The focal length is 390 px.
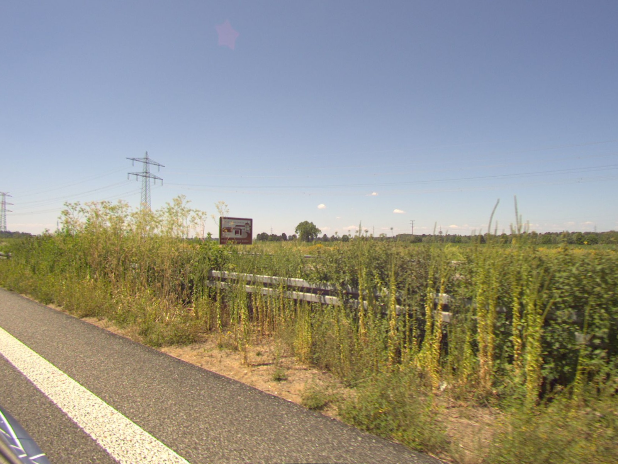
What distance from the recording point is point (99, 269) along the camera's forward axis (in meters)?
8.58

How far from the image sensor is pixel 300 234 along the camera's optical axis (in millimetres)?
5742

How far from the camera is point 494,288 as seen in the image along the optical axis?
3501 mm

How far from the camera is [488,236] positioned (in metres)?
3.54

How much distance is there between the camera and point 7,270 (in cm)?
1354

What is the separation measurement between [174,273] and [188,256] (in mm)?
536

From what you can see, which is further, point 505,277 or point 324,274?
point 324,274

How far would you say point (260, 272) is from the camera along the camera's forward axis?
6475mm

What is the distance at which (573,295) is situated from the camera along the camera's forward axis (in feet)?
11.2

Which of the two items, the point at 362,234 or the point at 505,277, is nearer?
the point at 505,277

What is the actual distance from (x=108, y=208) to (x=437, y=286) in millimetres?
6852

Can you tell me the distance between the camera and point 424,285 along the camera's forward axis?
14.0 feet

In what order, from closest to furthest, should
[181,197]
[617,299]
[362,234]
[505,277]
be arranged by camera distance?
[617,299] → [505,277] → [362,234] → [181,197]

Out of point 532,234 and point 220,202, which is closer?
point 532,234

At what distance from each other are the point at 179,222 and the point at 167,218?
0.83 ft

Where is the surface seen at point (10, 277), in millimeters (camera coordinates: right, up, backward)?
(-9230, -1377, -11978)

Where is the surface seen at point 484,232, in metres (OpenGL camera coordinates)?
(1.64, -0.01, -3.58)

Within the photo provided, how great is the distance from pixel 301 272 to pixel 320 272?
1.04 feet

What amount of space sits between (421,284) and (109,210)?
6.78 metres

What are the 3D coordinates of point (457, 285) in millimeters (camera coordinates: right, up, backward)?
(1530, -539, -3948)

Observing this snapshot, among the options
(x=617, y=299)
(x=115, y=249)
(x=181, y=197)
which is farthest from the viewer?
(x=115, y=249)

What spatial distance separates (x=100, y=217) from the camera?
8588 millimetres

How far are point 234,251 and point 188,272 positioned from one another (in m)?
1.13
